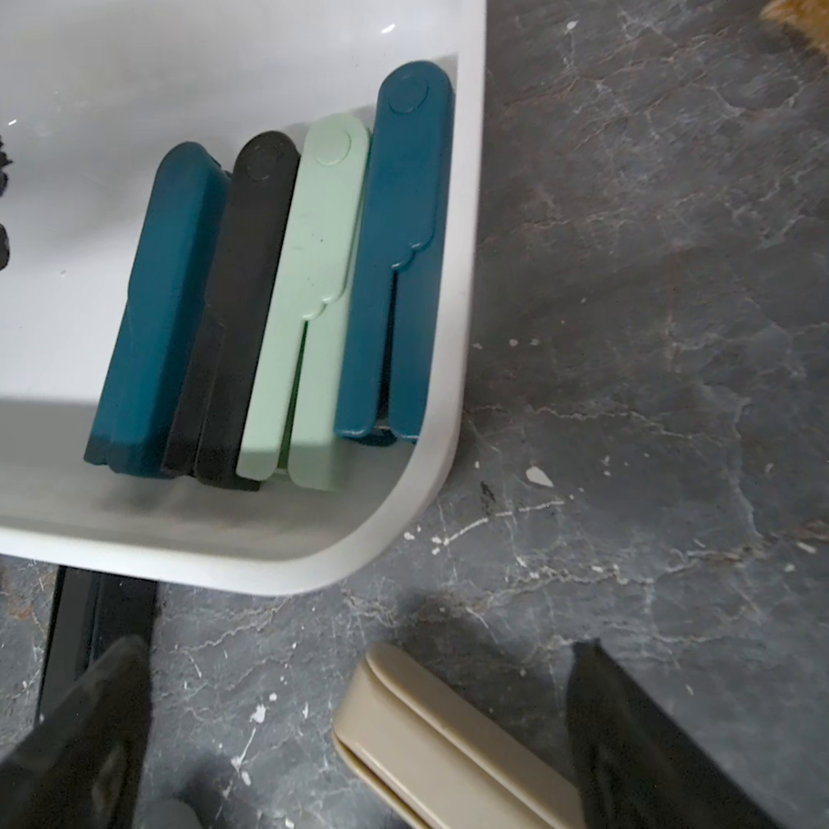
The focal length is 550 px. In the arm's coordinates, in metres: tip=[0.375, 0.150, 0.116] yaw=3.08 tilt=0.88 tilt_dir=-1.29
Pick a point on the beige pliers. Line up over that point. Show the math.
Beige pliers: at (448, 746)
Spot straight below the gripper: (482, 618)
Gap right in the image ≈ -0.005 m
Gap up in the image ≈ -0.028 m
Image right, in the arm's axes = (cos(yaw), sin(yaw)) = (cos(3.08), sin(3.08)) = (-0.998, 0.062)
Image up, in the arm's axes = (-sin(yaw), cos(yaw)) = (-0.062, -0.998)
Move = gap right × image right + gap up × image up = -0.005 × (-0.998, 0.062) + (-0.028) × (-0.062, -0.998) = (0.007, 0.028) m
Goal = tip + move = (0.375, 0.150) + (0.007, 0.028) = (0.382, 0.178) m
Distance to move = √(0.007² + 0.028²) = 0.029 m
Lined up before moving (within 0.02 m)? 0.029 ≥ 0.02, so no
